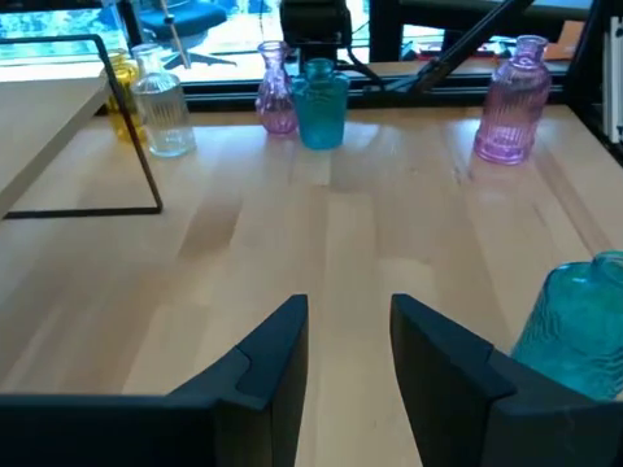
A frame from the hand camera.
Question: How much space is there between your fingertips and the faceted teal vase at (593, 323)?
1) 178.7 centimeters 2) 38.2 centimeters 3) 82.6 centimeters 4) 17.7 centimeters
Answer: 4

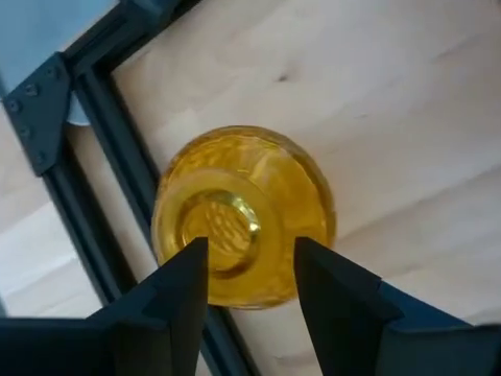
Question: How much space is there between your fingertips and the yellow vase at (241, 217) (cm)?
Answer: 1.1 centimeters

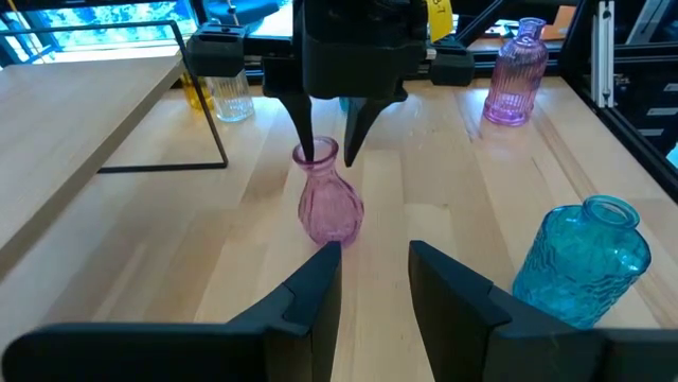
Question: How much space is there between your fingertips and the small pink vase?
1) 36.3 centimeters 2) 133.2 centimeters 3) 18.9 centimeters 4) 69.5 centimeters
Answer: 3

